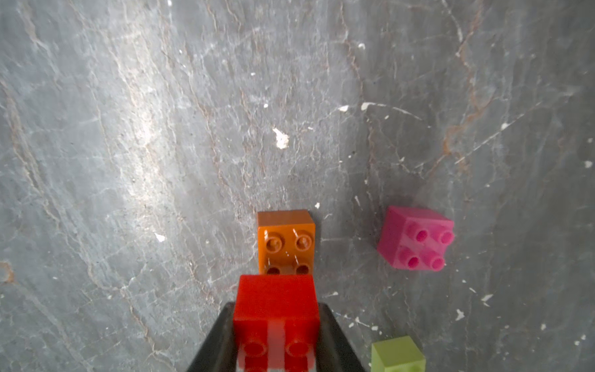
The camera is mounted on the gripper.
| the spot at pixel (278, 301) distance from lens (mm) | 83 |
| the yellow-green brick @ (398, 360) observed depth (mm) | 172 |
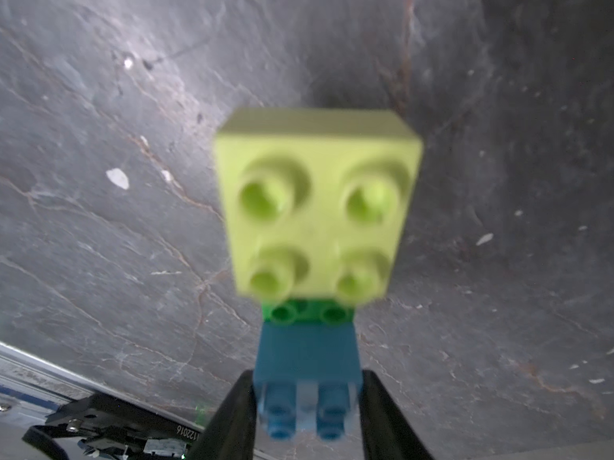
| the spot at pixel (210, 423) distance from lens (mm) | 69 |
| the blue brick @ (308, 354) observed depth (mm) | 86 |
